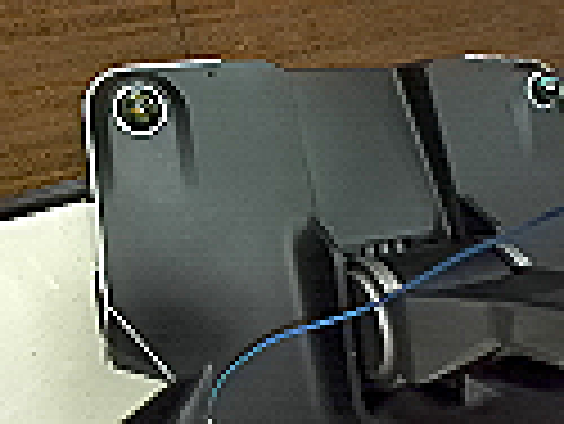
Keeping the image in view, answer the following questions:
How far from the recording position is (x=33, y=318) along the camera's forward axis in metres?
0.628

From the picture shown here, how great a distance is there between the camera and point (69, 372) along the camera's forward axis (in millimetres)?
627

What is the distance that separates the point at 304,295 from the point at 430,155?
26.2 centimetres

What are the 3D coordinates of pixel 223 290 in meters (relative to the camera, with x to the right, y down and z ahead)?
(-0.059, 0.079, 0.410)

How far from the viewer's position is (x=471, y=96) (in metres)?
0.554

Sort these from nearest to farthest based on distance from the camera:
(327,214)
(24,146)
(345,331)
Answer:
1. (345,331)
2. (327,214)
3. (24,146)

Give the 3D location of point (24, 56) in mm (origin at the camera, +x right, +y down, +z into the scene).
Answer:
(-411, -249, 642)

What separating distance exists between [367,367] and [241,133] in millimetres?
268

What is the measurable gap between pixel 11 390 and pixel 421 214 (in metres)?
0.645

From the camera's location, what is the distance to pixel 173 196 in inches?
16.34

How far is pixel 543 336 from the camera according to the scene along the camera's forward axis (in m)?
0.266

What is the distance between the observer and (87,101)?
1.332 feet

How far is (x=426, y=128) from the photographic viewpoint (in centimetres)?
54.3

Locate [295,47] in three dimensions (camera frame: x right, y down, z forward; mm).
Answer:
(25, -312, 774)

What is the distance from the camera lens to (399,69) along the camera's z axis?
566mm

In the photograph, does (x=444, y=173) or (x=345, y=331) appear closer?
(x=345, y=331)

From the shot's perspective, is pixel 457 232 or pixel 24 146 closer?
pixel 457 232

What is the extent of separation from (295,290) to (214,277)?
0.085 m

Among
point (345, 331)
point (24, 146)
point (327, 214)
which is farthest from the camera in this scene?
point (24, 146)

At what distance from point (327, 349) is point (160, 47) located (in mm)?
577

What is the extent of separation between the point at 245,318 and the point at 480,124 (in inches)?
15.70

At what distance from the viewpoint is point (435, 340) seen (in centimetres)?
33.0
